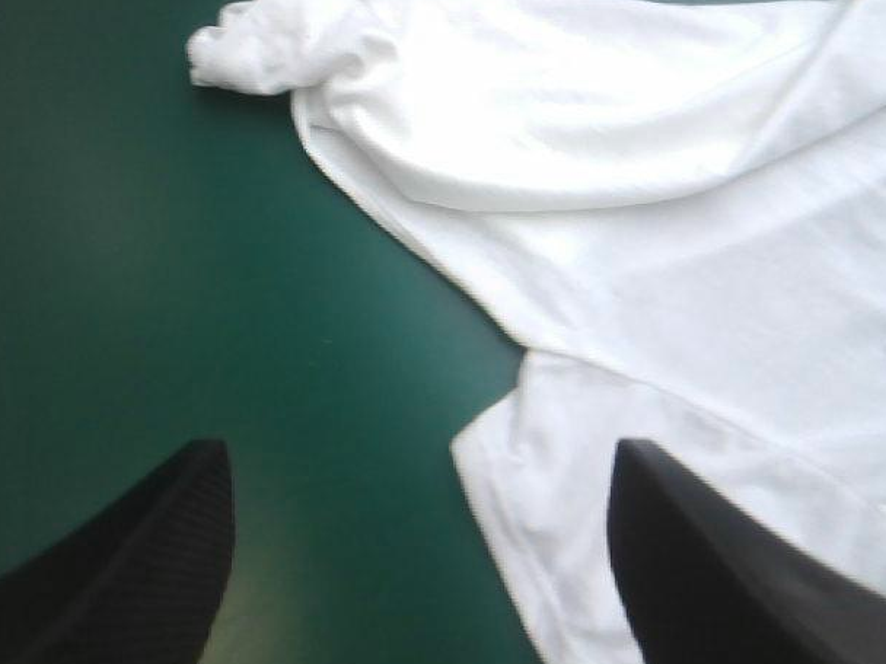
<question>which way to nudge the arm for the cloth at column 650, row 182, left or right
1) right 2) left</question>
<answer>1) right</answer>
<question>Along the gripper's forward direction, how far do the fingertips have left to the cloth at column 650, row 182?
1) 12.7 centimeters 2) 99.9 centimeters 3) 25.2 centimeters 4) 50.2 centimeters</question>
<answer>3) 25.2 centimeters</answer>
